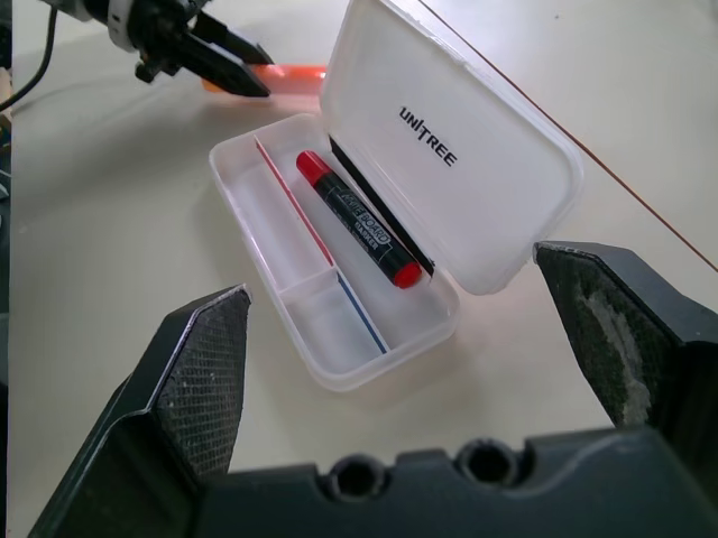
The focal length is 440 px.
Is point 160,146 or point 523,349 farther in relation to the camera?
point 160,146

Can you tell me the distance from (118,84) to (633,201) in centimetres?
42.5

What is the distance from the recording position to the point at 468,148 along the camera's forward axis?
0.757 ft

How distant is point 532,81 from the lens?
38.7 cm

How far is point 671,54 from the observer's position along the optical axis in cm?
41.1

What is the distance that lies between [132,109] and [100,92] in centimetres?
4.3

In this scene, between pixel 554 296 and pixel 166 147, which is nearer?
pixel 554 296

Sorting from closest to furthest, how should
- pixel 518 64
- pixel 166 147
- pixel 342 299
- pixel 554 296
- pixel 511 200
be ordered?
pixel 554 296, pixel 511 200, pixel 342 299, pixel 166 147, pixel 518 64

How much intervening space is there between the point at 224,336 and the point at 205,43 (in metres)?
0.310

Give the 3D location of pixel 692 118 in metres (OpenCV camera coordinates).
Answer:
(0.280, -0.124, 0.359)

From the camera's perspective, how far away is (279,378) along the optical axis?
232 millimetres

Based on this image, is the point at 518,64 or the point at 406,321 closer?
the point at 406,321

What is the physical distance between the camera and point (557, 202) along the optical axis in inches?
7.71

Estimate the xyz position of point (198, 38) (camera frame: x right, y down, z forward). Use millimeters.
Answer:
(-115, -170, 323)

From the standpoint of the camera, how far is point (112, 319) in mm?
253

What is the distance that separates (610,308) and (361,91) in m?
0.252

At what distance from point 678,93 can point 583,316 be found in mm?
410

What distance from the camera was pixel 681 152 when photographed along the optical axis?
33.5cm

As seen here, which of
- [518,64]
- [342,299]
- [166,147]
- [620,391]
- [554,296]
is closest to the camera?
[620,391]

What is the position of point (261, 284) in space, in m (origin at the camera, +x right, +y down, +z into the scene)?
(-0.055, 0.009, 0.265)

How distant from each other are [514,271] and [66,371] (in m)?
0.241

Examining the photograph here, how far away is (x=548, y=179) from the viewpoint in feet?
0.647

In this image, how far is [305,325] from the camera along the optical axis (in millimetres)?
247
